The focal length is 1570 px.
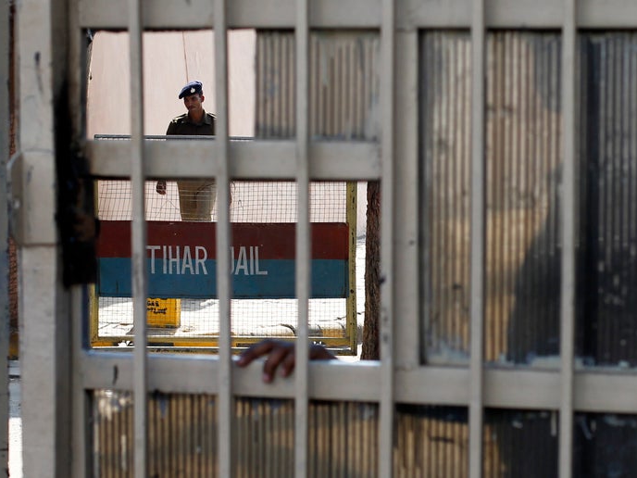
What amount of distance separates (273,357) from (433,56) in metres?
0.91

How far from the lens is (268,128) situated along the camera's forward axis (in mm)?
4215

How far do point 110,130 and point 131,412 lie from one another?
16.8 meters

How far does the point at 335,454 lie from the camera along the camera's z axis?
14.0 feet

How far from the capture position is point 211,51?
2323 cm

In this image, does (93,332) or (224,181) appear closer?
(224,181)

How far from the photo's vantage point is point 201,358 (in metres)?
4.26

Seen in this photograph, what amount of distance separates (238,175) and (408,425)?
2.65ft

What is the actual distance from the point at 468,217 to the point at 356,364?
0.49 meters

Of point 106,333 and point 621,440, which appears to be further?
point 106,333

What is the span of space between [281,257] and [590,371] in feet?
28.4

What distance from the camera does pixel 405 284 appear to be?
4.10m

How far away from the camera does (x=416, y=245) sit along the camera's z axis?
4.07 meters

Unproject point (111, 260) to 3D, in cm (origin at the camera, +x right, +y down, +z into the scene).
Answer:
(-164, 17, 1247)

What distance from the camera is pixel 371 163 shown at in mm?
4071

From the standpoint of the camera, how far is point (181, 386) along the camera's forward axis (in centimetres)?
428

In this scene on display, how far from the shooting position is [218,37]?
13.4ft

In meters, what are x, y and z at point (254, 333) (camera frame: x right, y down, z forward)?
(-0.54, 0.79, 13.20)

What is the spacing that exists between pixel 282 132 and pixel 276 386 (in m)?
0.68

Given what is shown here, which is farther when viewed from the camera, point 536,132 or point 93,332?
point 93,332

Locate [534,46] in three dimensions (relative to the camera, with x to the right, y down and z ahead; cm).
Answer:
(55, -49, 401)
